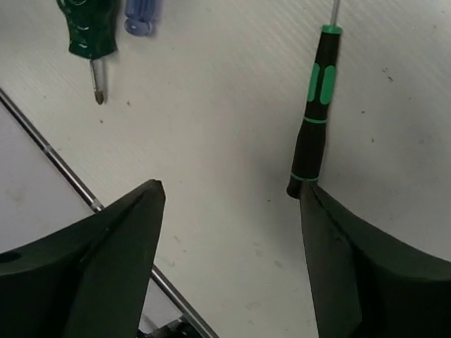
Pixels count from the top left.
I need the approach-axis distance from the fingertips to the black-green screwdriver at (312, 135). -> Around 5.8 centimetres.
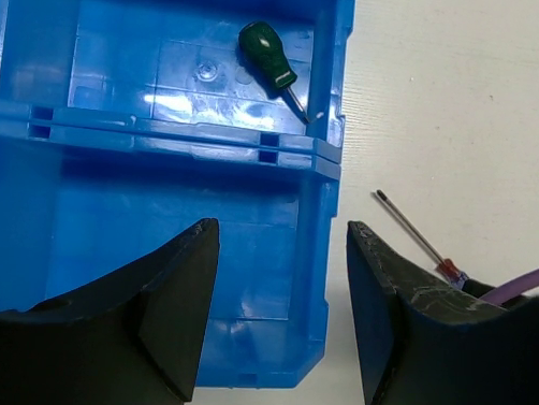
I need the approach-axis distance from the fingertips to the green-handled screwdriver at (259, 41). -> Around 23.6 centimetres.
